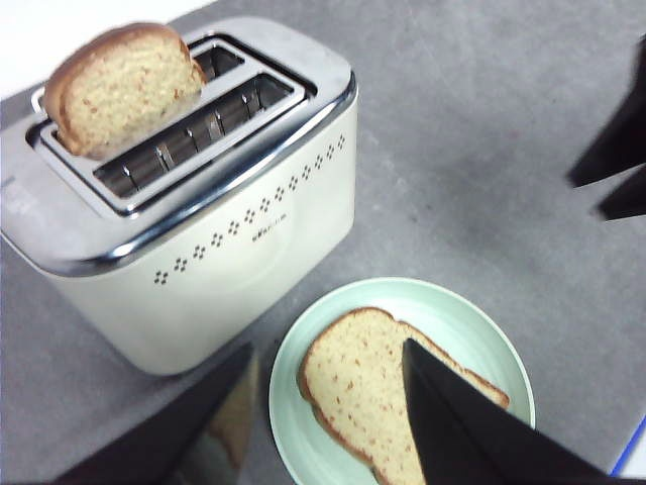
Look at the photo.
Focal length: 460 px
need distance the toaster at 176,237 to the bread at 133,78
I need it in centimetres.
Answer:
They're about 12.0cm apart.
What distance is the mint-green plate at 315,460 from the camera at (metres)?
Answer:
The camera is 0.352m from the mint-green plate at 315,460.
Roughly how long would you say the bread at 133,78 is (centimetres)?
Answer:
Roughly 10.0cm at its longest.
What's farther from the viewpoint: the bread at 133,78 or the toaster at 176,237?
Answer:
The bread is farther.
